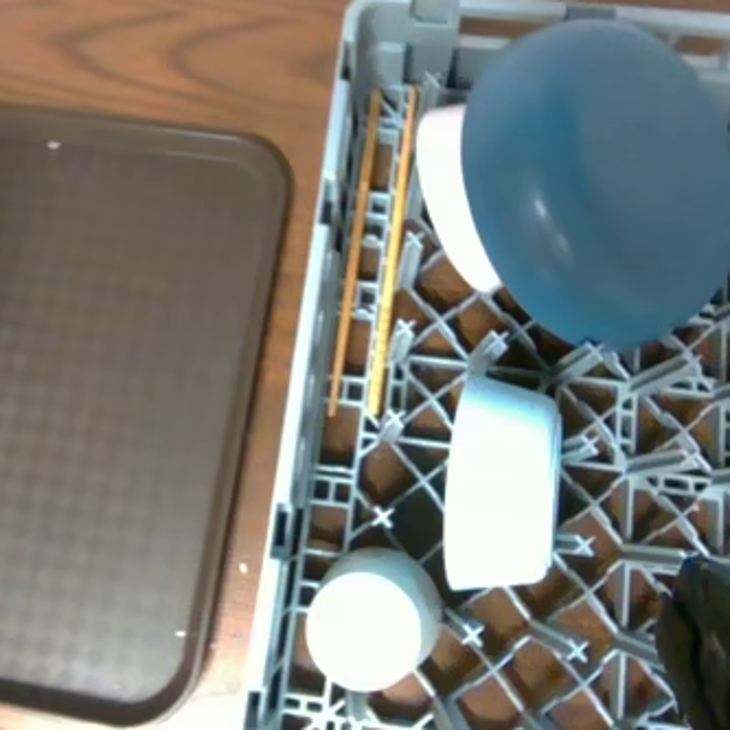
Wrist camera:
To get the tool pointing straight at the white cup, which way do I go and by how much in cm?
right 3.5 cm / down 20.0 cm
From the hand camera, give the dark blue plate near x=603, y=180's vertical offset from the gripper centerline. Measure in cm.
up 0.4 cm
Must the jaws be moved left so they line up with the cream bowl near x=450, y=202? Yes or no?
no
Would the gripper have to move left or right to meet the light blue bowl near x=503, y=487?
right
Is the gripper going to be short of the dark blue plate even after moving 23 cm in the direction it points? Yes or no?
yes
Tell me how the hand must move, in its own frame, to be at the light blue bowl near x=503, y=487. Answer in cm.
right 9.9 cm / down 13.1 cm / forward 22.3 cm
